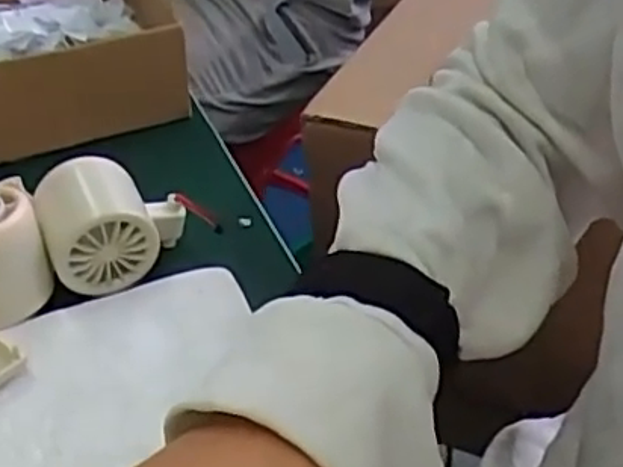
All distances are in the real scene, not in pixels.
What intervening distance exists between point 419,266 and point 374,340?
0.04 metres

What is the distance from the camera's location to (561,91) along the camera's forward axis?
1.156 feet

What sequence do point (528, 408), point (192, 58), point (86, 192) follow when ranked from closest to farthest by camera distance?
point (86, 192) → point (528, 408) → point (192, 58)

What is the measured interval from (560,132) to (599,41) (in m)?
0.05

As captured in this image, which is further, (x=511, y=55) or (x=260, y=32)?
(x=260, y=32)

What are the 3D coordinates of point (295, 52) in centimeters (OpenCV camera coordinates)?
(-1.9, -22.2, 103.6)

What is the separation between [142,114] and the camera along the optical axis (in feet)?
1.83

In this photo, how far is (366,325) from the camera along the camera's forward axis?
288mm

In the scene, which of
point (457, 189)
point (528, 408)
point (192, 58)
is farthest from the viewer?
point (192, 58)

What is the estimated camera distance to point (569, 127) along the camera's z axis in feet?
1.18

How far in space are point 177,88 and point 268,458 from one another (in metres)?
0.36

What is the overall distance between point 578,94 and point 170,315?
0.712 feet

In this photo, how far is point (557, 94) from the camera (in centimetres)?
35.5

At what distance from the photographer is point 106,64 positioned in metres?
0.52

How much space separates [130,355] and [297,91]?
69.2cm

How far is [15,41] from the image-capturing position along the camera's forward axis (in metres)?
0.58

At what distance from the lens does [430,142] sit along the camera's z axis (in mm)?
363

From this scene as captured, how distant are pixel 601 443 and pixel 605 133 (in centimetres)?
12.5

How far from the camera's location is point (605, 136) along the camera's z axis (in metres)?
0.35

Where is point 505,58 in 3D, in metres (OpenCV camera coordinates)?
(0.082, -0.074, 0.362)

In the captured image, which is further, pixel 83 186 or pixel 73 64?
pixel 73 64

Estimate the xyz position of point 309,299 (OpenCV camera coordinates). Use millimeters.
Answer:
(-1, 23, 300)
